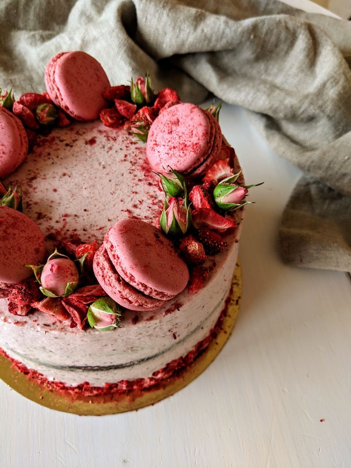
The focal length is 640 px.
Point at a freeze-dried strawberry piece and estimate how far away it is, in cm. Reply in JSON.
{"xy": [211, 220], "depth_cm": 33.4}
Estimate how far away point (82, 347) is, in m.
0.331
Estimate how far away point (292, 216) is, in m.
0.462
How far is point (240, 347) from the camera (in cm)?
41.1
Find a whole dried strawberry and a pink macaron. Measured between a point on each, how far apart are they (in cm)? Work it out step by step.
Whole dried strawberry: pixel (211, 241), depth ≈ 33.3 cm
Pink macaron: pixel (139, 265), depth ≈ 29.9 cm
Difference in the image plane ≈ 3.7 cm
Depth difference = 33.3 - 29.9 = 3.4 cm
Distance = sqrt(difference in the image plane^2 + depth difference^2) = sqrt(3.7^2 + 3.4^2) = 5.0 cm
